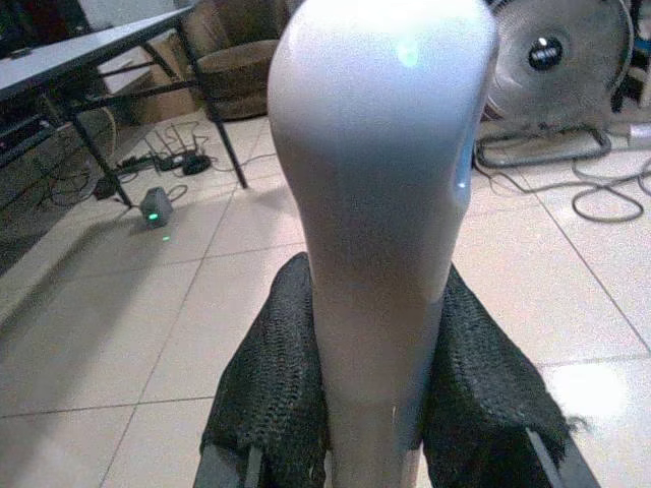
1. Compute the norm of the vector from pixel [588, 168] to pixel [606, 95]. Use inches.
9 inches
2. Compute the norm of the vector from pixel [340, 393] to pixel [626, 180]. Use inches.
52 inches
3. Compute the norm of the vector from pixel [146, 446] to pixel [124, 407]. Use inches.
5 inches
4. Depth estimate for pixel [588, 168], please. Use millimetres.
1177 millimetres
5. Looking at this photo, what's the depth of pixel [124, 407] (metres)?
0.88 metres
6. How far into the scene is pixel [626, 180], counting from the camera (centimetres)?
110 centimetres
